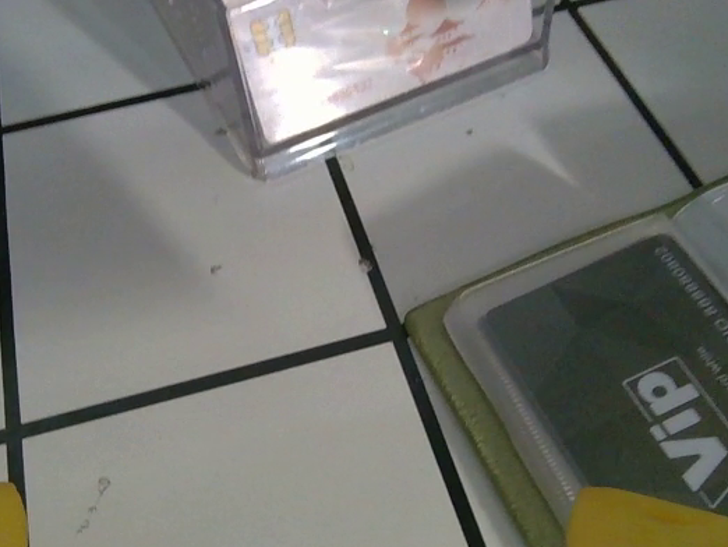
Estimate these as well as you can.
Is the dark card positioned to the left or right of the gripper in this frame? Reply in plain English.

It's right for the dark card.

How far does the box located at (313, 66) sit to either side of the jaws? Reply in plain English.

Roughly 0.2 inches right for the box located at (313, 66).

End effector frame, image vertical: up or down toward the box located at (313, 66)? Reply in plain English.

Direction: up.

